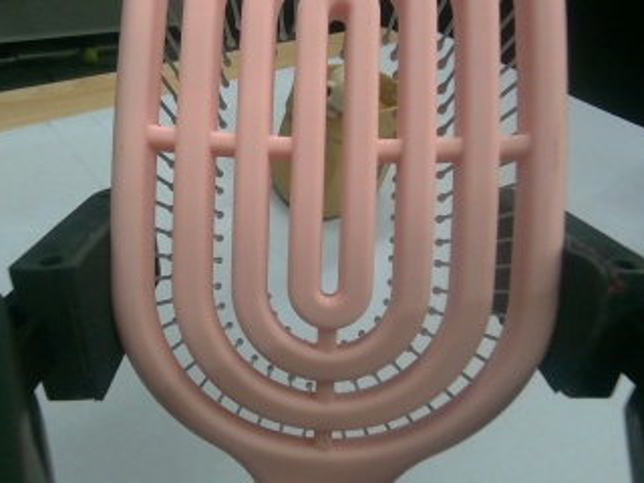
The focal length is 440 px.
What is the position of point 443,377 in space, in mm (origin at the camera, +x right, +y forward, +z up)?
(19, 70, -21)

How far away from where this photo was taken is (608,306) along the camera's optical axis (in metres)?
0.065

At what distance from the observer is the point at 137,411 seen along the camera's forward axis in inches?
7.21

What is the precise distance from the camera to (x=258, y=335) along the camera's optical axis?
6.9cm

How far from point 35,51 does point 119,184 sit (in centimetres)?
210.0

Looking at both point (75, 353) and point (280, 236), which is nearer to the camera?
point (75, 353)

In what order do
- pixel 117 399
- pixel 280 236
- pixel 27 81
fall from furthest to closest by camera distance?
pixel 27 81 > pixel 280 236 > pixel 117 399

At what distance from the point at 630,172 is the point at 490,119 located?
0.456 metres

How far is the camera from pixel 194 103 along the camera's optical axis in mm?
68

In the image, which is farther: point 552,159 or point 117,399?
point 117,399

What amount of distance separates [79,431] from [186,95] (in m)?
0.166

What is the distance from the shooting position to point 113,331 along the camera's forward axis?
7.1cm

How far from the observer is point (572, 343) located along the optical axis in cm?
7.0

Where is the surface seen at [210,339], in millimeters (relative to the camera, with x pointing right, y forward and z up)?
(-18, 68, -15)

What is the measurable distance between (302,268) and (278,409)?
0.076 ft

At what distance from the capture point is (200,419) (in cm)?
7.2

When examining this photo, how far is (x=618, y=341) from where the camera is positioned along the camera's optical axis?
6.9 centimetres
